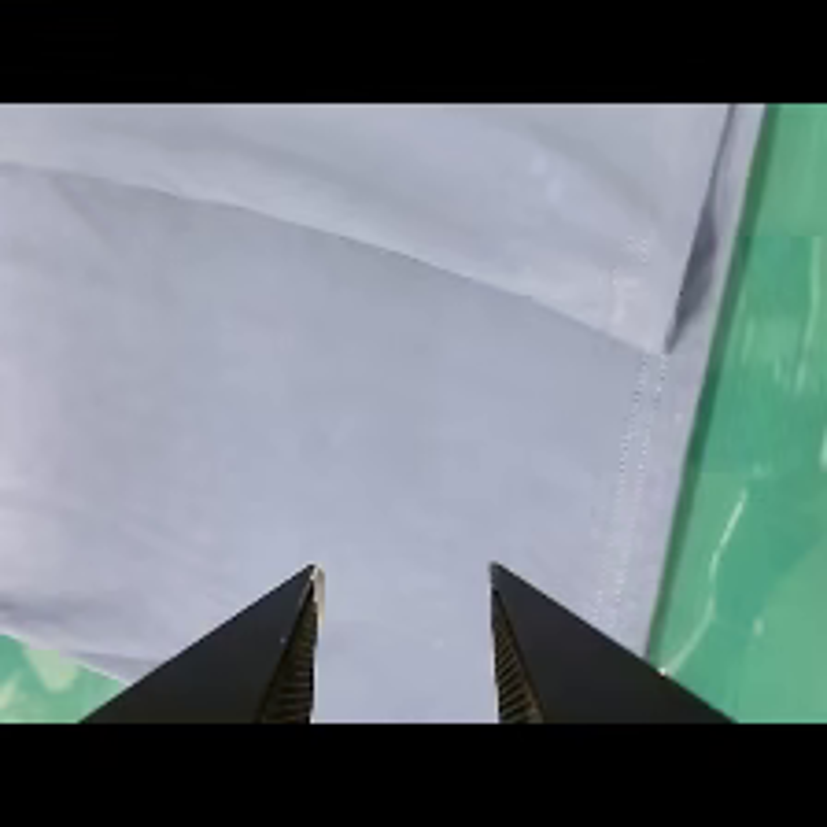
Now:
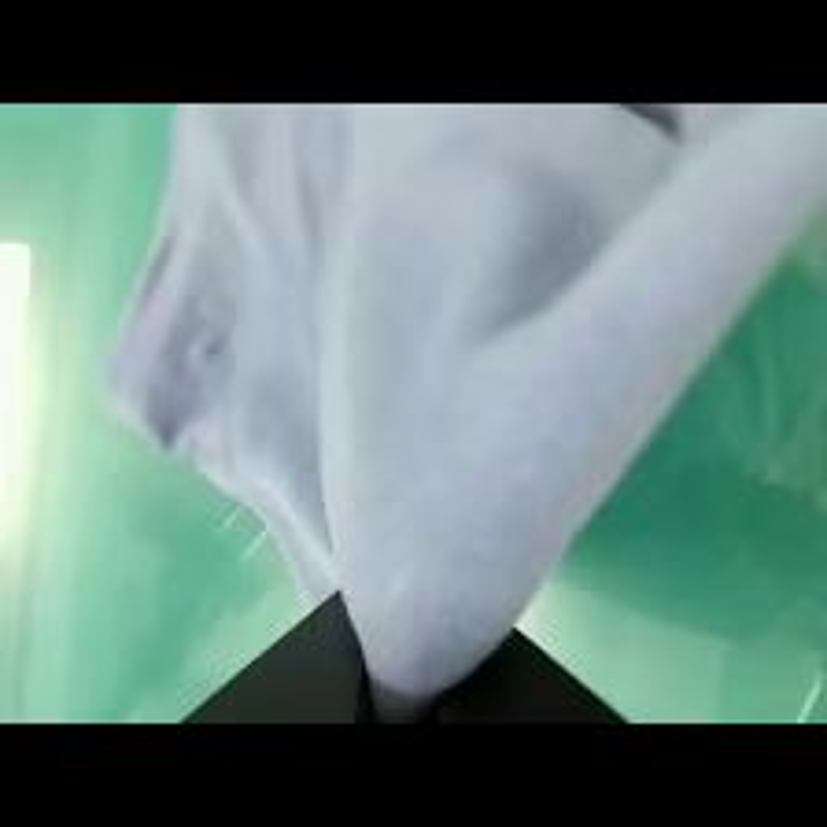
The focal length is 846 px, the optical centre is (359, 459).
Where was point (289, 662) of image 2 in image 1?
on the gripper
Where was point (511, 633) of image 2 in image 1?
on the gripper
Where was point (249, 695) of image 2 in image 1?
on the gripper
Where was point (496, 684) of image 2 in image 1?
on the gripper
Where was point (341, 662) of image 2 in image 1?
on the gripper
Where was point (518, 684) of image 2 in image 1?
on the gripper
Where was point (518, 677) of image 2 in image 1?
on the gripper
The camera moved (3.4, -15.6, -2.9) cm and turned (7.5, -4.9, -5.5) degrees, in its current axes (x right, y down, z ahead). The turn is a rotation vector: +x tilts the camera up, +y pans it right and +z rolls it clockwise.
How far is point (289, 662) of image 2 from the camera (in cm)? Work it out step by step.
Match in image 1: it moves with the camera, so can't triangulate
Estimated depth ≈ 12.2 cm
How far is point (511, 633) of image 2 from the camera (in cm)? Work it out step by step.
Match in image 1: it moves with the camera, so can't triangulate
Estimated depth ≈ 13.3 cm
